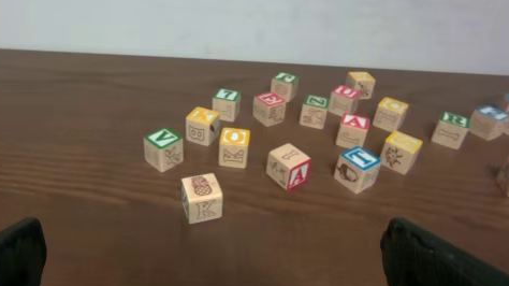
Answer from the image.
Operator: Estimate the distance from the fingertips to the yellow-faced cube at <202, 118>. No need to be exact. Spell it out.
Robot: three hundred two millimetres
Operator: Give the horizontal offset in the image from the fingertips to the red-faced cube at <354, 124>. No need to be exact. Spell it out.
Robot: one hundred sixty-three millimetres right
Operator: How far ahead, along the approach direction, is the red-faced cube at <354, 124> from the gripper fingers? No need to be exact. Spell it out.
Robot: two hundred eighty millimetres
